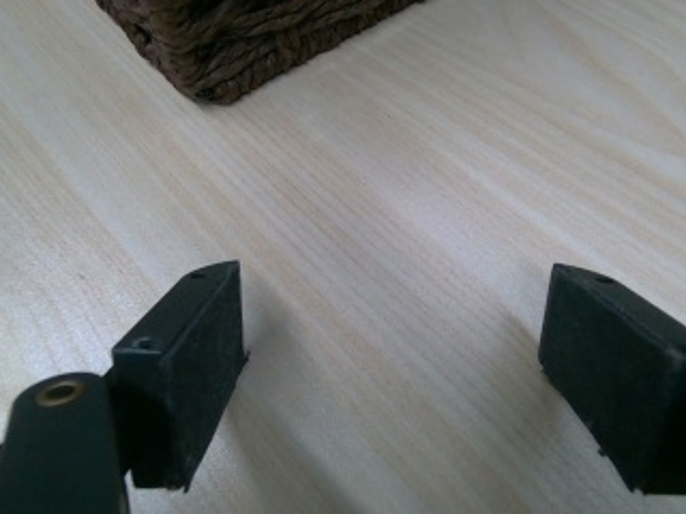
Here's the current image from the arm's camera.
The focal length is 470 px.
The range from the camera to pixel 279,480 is 9.4 centimetres.
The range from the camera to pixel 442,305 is 11.1 centimetres.
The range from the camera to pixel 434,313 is 11.0 centimetres.
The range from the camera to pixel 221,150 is 13.1 centimetres.
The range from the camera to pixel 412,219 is 12.1 centimetres.
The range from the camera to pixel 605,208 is 12.2 centimetres.
